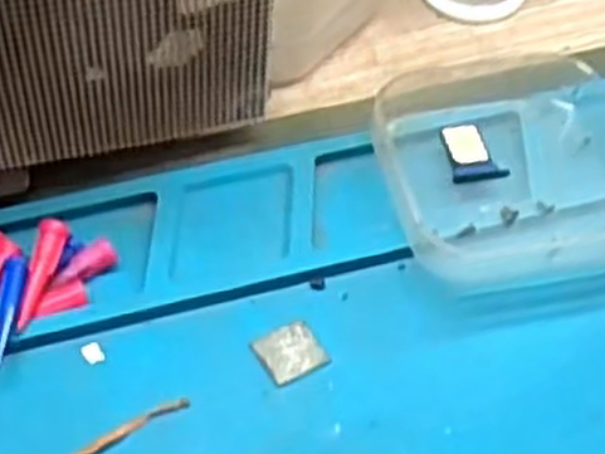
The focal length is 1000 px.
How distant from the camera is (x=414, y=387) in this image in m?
0.234

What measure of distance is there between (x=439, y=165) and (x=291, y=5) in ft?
0.254

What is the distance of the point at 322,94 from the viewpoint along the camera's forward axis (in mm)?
298

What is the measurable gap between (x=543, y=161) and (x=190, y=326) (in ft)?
0.344

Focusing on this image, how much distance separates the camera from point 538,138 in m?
0.278

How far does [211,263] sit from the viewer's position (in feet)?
0.818

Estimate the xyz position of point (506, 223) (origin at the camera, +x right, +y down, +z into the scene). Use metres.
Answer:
(0.051, -0.001, 0.259)

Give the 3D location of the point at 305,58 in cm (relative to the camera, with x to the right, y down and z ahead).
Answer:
(0.1, -5.1, 30.5)

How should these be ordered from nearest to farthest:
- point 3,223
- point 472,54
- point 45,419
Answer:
point 45,419, point 3,223, point 472,54

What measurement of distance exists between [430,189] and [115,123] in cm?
8.4

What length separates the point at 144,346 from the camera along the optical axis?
237 mm

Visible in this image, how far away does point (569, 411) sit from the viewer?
233 millimetres

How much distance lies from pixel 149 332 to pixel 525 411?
0.089 m

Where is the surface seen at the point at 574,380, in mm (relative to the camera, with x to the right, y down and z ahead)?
(63, 36, 238)

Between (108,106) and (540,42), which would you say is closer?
(108,106)

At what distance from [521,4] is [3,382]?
20.0 centimetres

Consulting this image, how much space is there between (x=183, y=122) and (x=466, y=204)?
7.8 centimetres

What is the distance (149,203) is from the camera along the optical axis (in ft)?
0.849

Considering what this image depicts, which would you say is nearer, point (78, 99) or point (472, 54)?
point (78, 99)

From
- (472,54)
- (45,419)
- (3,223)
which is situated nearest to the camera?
(45,419)

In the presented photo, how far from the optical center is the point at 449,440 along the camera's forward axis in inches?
8.94

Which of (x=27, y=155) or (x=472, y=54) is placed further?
(x=472, y=54)

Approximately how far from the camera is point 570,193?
0.873ft
